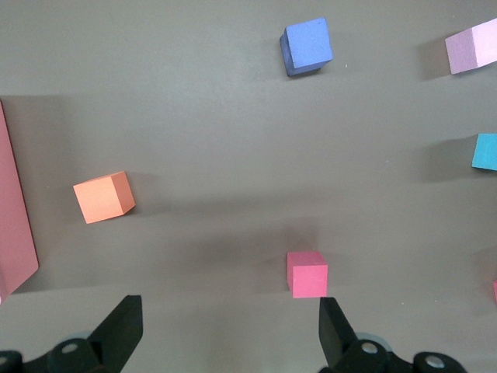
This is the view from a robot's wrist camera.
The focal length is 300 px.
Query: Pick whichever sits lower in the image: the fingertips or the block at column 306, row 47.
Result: The fingertips.
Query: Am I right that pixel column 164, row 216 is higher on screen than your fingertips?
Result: Yes.
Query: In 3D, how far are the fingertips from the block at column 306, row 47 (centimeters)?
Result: Roughly 38.9 cm.
